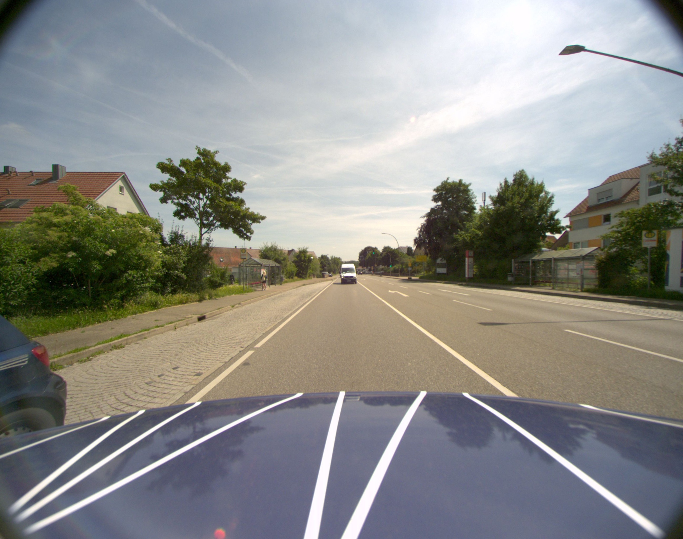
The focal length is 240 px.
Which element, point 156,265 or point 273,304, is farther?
point 273,304

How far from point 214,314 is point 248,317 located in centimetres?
133

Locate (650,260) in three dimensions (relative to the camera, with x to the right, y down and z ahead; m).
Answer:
(16.73, -0.63, 13.03)

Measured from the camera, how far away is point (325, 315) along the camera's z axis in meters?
9.16

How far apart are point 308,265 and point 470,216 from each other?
27072 mm

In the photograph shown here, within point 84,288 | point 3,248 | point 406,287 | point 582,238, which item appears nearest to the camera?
point 3,248

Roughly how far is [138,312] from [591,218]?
4338 centimetres

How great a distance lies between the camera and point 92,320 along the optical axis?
22.3 feet

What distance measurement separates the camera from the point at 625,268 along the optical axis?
13070 millimetres

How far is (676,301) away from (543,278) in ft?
38.7

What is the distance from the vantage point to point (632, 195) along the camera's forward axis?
1000 inches

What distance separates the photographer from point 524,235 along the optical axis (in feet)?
68.7

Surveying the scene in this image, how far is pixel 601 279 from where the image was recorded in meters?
13.7

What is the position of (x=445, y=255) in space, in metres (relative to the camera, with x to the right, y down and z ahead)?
(13.95, -2.32, 32.64)

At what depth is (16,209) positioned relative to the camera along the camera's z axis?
20.4 meters

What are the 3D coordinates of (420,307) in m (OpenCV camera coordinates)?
(3.47, 1.58, 10.72)

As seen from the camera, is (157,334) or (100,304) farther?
(100,304)

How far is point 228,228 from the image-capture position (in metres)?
13.9

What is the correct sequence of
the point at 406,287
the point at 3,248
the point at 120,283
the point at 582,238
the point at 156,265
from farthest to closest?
the point at 582,238, the point at 406,287, the point at 156,265, the point at 120,283, the point at 3,248

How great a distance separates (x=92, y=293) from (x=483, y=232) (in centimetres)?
2844

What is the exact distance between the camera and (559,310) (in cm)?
930

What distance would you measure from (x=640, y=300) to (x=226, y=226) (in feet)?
69.6

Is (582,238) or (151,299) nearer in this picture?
(151,299)
